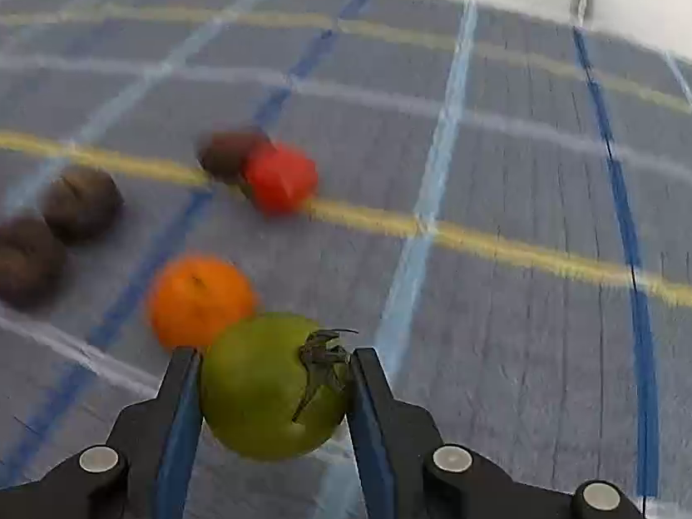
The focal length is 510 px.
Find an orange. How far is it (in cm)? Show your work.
Position in the image: (200, 299)
Edges: (152, 329), (238, 269)
Span in pixels = sqrt((238 - 152)**2 + (329 - 269)**2) = 105 px
True span ~ 3.7 cm
Distance = focal length * true span / span in pixels = 510 * 3.7 / 105 = 18.0 cm
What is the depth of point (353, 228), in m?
0.23
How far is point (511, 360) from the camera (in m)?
0.17
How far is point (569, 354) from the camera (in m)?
0.17
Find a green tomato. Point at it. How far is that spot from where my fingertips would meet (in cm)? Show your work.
Where the fingertips would meet: pixel (280, 372), depth ~ 12.9 cm
Green tomato: pixel (275, 387), depth ~ 10.2 cm
Ahead = object depth - fingertip depth = 10.2 - 12.9 = -2.7 cm
Right of the fingertips ~ -0.1 cm
Down from the fingertips ~ -0.5 cm
Total distance = sqrt(ahead**2 + right**2 + down**2) = sqrt((-2.7)**2 + (-0.1)**2 + (-0.5)**2) = 2.7 cm
